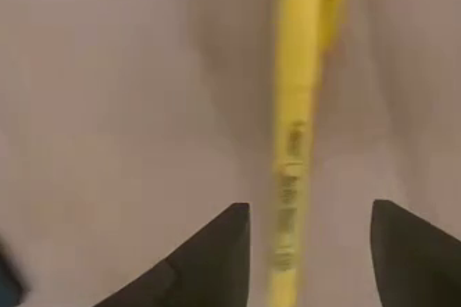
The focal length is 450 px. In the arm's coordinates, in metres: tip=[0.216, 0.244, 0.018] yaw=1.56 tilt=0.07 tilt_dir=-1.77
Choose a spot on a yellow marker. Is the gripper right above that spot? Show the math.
Yellow marker: pixel (297, 85)
Spot straight below the gripper: (312, 180)
Gap right in the image ≈ -0.004 m
Gap up in the image ≈ 0.028 m
Image right, in the arm's axes = (cos(yaw), sin(yaw)) = (cos(1.56), sin(1.56)) = (0.011, 1.000)
Image up, in the arm's axes = (-sin(yaw), cos(yaw)) = (-1.000, 0.011)
Move = gap right * image right + gap up * image up = -0.004 * (0.011, 1.000) + 0.028 * (-1.000, 0.011) = (-0.028, -0.004) m
Target = tip + move = (0.216, 0.244) + (-0.028, -0.004) = (0.188, 0.240) m
Length of the move = sqrt((-0.028)^2 + (-0.004)^2) = 0.028 m
Lined up (within 0.02 m)? 0.028 >= 0.02, so no
